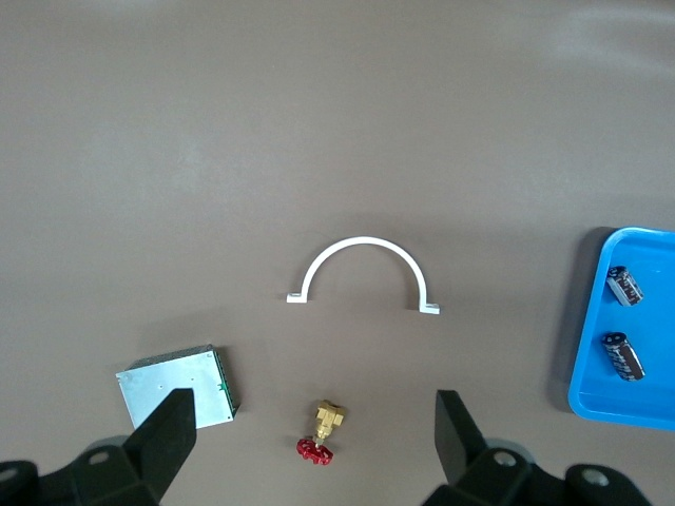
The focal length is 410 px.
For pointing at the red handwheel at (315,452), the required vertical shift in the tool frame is down.
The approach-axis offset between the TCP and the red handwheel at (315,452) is 359 millimeters.
